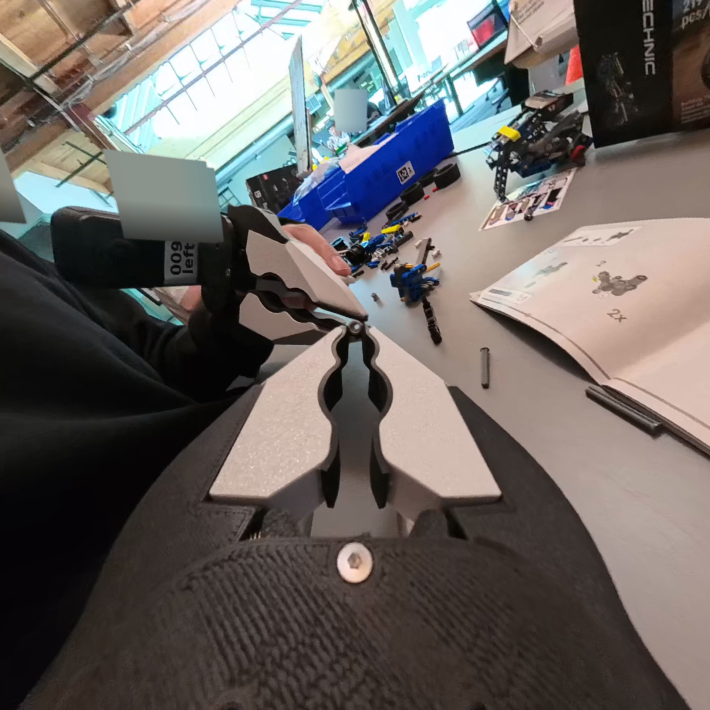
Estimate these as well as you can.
distance from camera to the spot at pixel x=100, y=93 (centimetres): 377.4
proximity winner the spot at pixel x=79, y=350 vs the spot at pixel x=300, y=38: spot at pixel x=79, y=350
depth of the spot at pixel x=274, y=462 (centimetres): 7.0
distance from camera to the spot at pixel x=655, y=54 (centimetres): 23.7
the spot at pixel x=544, y=412 depth (from camera) (centimetres): 15.6
the spot at pixel x=300, y=38 distance from the spot at pixel x=274, y=462 (centimetres): 165.2
depth at the spot at pixel x=581, y=340 (centimetres): 15.8
